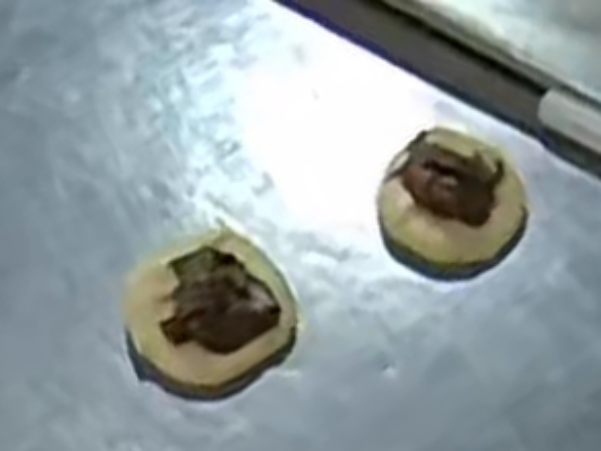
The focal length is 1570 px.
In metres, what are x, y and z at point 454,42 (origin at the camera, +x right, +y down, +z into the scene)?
(0.081, -0.097, 0.822)

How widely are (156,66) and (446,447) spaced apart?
27.3cm

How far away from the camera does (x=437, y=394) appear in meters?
0.688

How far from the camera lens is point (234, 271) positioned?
707 millimetres

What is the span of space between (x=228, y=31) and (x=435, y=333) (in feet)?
0.749

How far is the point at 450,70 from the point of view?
0.805 meters

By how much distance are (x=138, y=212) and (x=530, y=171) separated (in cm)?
18.9

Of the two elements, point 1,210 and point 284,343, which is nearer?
point 284,343

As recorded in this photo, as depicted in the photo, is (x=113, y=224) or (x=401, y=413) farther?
(x=113, y=224)

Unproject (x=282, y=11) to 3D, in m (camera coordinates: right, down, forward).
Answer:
(-0.010, -0.116, 0.850)

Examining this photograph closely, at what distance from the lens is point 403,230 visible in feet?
2.391

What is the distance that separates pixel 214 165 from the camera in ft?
2.552

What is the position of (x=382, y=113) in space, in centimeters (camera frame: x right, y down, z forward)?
(4.1, -5.6, 79.2)

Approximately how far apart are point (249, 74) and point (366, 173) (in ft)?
0.320

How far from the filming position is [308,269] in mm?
734

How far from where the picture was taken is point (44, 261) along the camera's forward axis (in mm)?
751

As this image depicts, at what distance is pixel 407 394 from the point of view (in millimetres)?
691

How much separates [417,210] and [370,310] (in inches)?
2.04

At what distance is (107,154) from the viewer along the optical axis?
78.6 centimetres

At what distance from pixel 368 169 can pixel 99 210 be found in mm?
131
